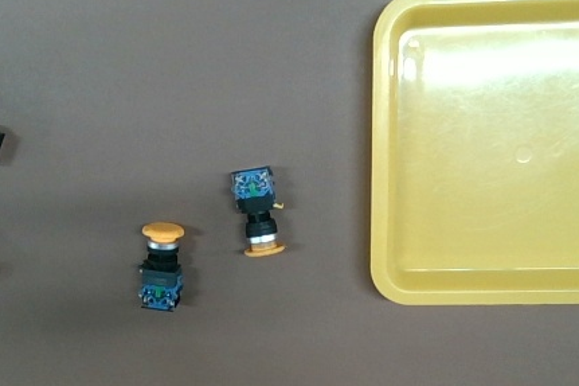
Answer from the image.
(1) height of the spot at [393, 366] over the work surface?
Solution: ~0.0 centimeters
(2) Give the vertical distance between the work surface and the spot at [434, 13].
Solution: ~1.9 centimeters
